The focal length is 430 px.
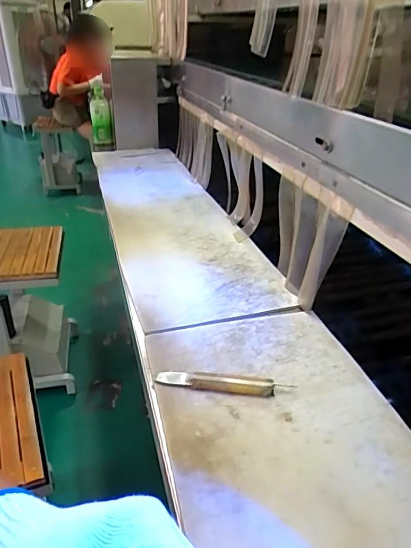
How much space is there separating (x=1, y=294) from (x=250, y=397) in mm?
1118

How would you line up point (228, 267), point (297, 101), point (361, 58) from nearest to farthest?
point (361, 58) → point (297, 101) → point (228, 267)

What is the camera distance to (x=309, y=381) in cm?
59.6

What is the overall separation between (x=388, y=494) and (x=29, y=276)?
117.4 cm

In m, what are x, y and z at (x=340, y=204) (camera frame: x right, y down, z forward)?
(0.201, -0.103, 0.641)

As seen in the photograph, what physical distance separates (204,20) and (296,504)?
1693 millimetres

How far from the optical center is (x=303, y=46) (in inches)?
28.19

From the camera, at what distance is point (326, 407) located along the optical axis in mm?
553

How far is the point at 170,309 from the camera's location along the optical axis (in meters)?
0.75

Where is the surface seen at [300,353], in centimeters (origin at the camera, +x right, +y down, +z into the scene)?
(14.7, 12.3, 65.2)

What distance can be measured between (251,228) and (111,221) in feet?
1.16

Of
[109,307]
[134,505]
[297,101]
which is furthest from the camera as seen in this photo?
[109,307]

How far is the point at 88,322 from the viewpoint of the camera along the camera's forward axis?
2.07 meters

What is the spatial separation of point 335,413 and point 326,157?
0.38 m

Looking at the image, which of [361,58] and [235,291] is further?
[235,291]

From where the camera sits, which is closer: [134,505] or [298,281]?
[134,505]

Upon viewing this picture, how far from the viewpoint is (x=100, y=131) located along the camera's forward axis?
1.85 metres

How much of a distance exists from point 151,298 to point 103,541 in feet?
1.93

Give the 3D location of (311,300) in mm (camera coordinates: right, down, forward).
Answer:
(187, 48, 750)

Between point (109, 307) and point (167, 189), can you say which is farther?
point (109, 307)

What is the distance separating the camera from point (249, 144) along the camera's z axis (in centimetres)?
98.5

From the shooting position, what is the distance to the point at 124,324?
2.08 m

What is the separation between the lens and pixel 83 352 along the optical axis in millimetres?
1786
